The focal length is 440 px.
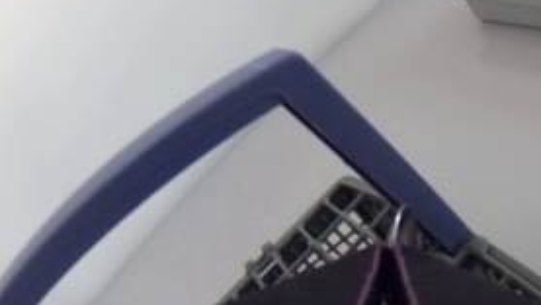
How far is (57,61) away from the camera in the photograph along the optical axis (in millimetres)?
552

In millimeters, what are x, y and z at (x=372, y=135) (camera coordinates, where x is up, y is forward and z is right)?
(4, 109, 25)

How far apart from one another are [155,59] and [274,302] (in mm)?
584

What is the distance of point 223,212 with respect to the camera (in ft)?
1.758

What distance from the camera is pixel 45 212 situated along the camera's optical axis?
1.919 feet

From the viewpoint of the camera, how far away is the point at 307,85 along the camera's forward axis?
0.100 metres

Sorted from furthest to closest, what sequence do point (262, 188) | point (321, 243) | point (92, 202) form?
1. point (262, 188)
2. point (321, 243)
3. point (92, 202)

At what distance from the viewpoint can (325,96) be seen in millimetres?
102

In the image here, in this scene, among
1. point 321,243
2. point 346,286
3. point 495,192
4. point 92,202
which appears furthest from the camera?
point 495,192

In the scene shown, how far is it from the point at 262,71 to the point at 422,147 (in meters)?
0.309

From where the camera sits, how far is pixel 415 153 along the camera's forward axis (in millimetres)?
376

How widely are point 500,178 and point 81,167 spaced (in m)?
0.536

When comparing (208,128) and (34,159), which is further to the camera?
(34,159)

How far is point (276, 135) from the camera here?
1.924 feet

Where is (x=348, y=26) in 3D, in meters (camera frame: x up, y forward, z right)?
(0.208, 0.700, 0.123)

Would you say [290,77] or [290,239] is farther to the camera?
[290,239]

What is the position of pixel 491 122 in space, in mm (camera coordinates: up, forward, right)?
(25, 336, 183)

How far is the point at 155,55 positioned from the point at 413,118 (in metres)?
0.371

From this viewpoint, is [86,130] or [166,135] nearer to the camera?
[166,135]

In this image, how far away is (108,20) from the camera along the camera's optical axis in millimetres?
567

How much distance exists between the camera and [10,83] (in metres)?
0.532

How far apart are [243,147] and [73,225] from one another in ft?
1.765

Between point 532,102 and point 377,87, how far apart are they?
0.208 metres
